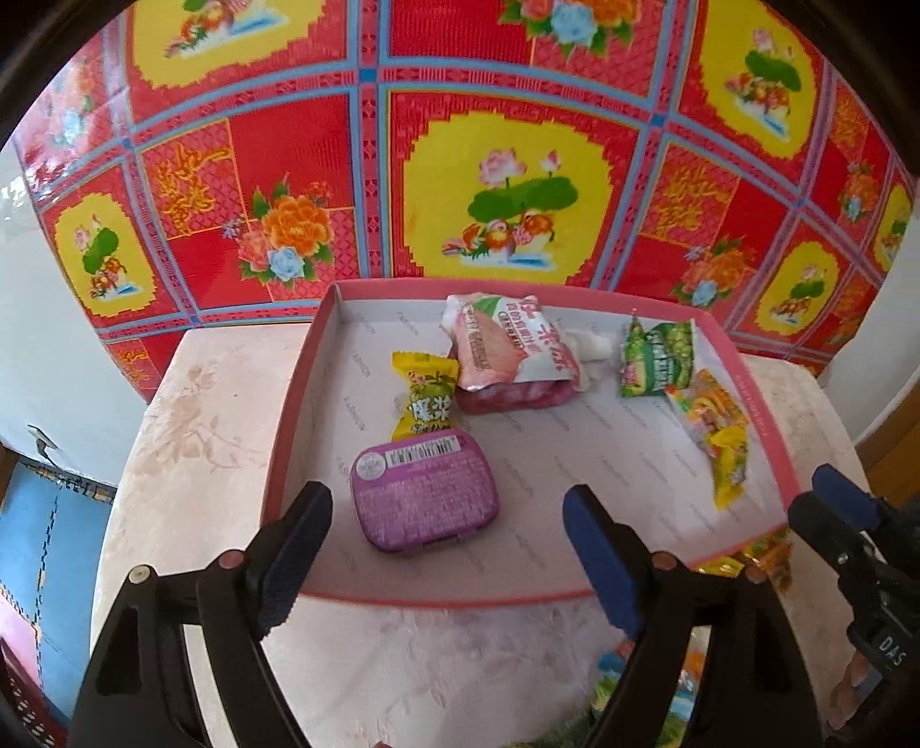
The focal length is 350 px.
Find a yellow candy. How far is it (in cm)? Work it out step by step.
Pixel: (426, 403)
Edge pixels: (425, 353), (425, 432)
Size in pixels = 432 - 353 = 79 px
True size ≈ 3.9 cm
Depth = focal length * true size / size in pixels = 350 * 3.9 / 79 = 17.3 cm
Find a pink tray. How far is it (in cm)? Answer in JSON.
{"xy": [288, 426], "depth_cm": 14.3}
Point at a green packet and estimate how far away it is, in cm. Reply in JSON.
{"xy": [656, 360], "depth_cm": 18.3}
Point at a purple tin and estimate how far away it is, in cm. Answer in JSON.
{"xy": [423, 489], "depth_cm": 13.8}
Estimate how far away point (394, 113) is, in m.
0.127
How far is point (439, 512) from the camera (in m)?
0.133
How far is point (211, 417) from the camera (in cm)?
17.2
